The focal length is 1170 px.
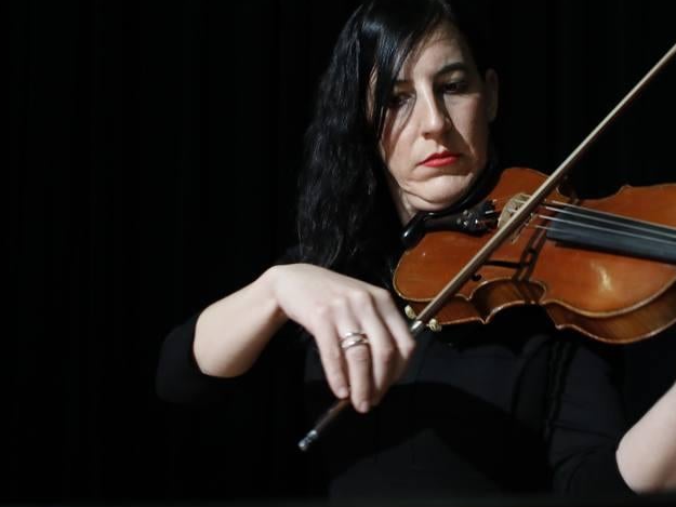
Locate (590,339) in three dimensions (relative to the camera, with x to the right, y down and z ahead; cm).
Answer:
(24, 8, 113)

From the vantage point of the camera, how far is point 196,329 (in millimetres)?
1123

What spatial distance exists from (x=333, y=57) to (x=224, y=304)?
0.36 m

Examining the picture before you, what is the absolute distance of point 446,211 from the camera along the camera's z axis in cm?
121

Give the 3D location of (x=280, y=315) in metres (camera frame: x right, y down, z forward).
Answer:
(-0.05, 0.05, 1.01)

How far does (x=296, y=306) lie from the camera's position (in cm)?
90

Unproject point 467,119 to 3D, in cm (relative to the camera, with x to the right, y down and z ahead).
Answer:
(14, -14, 121)

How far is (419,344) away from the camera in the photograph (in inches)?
46.0

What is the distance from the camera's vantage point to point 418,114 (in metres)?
1.21

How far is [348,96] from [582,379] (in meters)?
0.39

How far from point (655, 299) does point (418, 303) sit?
8.9 inches

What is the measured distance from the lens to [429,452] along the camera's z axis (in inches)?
44.4

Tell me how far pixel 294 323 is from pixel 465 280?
0.20m

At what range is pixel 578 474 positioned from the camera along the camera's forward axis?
105cm

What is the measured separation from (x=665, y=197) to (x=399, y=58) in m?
0.31

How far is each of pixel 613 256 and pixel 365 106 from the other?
1.09ft

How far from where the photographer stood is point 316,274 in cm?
92

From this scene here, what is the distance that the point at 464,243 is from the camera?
116 cm
